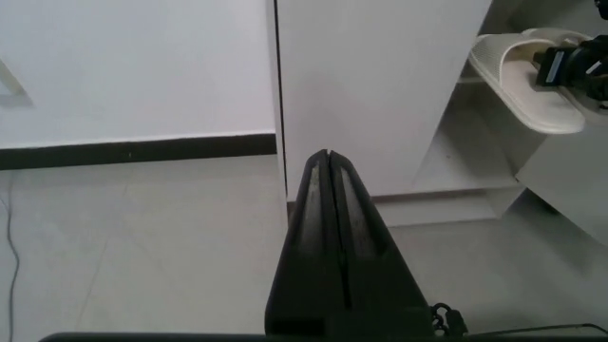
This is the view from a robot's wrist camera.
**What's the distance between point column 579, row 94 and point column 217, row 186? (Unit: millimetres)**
approx 560 millimetres

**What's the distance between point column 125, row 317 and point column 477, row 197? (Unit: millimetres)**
approx 651 millimetres

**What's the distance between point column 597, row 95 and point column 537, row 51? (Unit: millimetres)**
approx 87 millimetres

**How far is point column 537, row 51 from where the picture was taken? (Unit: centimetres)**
Estimated at 32 centimetres.

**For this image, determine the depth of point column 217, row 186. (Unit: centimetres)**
Somewhere near 63 centimetres.

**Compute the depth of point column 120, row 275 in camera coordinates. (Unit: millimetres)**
521 millimetres from the camera.

